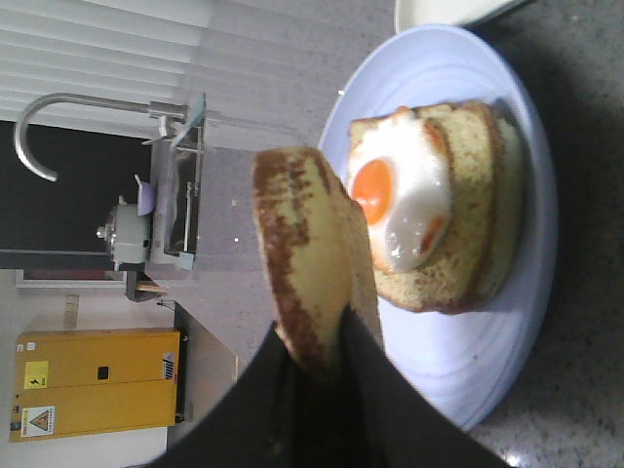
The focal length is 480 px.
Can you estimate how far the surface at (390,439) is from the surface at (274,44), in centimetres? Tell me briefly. Best guess: 58.2 centimetres.
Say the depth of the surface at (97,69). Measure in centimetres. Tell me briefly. 129.6 centimetres or so.
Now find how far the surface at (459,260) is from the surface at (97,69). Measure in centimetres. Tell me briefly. Roughly 132.2 centimetres.
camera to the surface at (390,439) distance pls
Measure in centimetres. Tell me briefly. Around 6.6 centimetres.
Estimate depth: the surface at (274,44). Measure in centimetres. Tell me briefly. 59.0 centimetres from the camera.
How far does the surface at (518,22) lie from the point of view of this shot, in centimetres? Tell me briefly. Approximately 23.2 centimetres.
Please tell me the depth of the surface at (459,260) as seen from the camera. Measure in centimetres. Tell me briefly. Roughly 21.5 centimetres.
